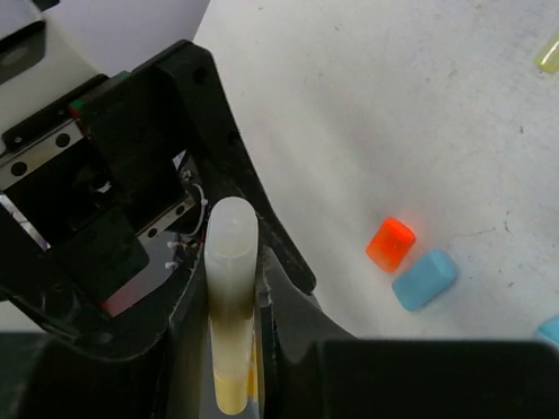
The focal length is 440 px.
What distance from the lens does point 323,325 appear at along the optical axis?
0.083 meters

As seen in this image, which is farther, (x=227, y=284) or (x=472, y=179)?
(x=472, y=179)

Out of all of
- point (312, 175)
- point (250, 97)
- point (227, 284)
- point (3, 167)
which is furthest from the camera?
point (250, 97)

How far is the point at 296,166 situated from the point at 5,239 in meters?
0.310

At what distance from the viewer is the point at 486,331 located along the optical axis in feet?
0.871

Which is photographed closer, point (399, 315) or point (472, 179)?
point (472, 179)

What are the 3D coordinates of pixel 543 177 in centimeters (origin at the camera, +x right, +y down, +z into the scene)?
(14.6, -1.8, 25.2)

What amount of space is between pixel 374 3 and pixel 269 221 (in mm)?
265

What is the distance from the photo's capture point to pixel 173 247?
0.630 m

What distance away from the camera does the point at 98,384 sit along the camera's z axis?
44 mm

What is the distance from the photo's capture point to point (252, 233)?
0.125m

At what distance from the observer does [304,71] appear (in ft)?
1.454

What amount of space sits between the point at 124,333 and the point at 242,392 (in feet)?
0.365

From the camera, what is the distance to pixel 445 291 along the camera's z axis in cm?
29.0

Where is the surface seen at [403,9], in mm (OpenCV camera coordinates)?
(97, -157, 351)

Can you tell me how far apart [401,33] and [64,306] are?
30.9 centimetres

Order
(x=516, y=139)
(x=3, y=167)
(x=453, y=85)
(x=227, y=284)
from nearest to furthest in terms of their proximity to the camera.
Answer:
(x=227, y=284) → (x=3, y=167) → (x=516, y=139) → (x=453, y=85)

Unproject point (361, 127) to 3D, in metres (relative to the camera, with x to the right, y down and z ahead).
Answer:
(0.068, -0.068, 0.369)

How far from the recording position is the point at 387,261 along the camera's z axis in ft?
1.041

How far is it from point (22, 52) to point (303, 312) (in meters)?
0.129

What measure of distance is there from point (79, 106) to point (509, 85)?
0.245 meters

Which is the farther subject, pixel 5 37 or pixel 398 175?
pixel 398 175

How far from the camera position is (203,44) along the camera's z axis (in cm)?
65.8
